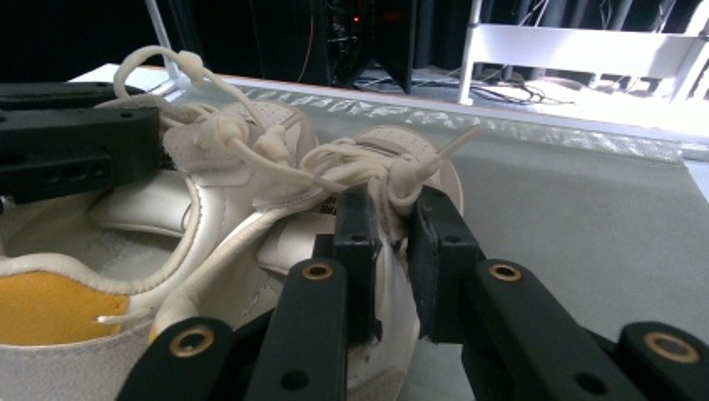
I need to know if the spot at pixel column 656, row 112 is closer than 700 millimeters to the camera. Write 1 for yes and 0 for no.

0

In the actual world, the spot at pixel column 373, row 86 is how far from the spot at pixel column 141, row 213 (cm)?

Just about 179.5 centimeters.

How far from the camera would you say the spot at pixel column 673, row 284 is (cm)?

Its depth is about 16.6 centimeters.

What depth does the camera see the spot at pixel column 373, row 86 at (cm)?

180.0 centimeters.

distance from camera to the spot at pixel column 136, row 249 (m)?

Close to 0.103 meters.

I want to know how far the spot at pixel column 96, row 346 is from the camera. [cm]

It's roughly 7.9 centimeters from the lens.

